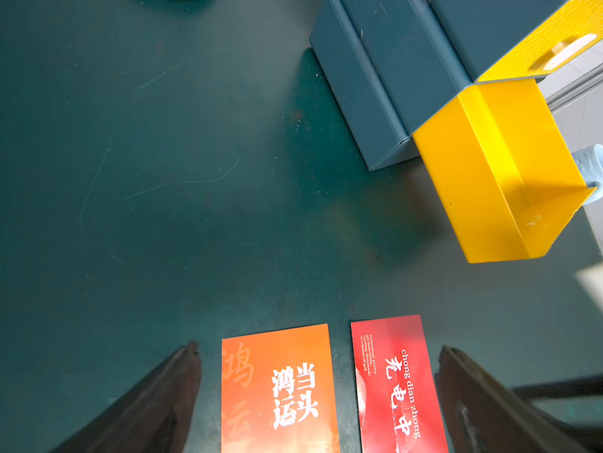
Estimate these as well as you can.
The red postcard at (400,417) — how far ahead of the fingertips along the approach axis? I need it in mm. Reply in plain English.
The gripper's remaining advance to be level with the red postcard at (400,417) is 79 mm.
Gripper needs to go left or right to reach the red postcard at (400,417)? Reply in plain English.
In this image, the red postcard at (400,417) sits on the gripper's right.
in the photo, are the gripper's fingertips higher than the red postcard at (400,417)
Yes.
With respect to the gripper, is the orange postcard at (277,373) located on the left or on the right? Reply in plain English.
To bring the tool in line with the orange postcard at (277,373), nudge it left.
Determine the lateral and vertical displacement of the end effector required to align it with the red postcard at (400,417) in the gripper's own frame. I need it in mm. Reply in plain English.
The in-plane displacement from the gripper axis to the red postcard at (400,417) amounts to 79 mm right and 188 mm down.
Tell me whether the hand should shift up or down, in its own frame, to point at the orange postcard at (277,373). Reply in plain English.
In the gripper's frame, the vertical direction toward the orange postcard at (277,373) is down.
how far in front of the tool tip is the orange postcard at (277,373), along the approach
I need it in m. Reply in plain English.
Ignoring sideways offset, the orange postcard at (277,373) is ahead of the fingertips along the gripper's pointing direction by 0.077 m.
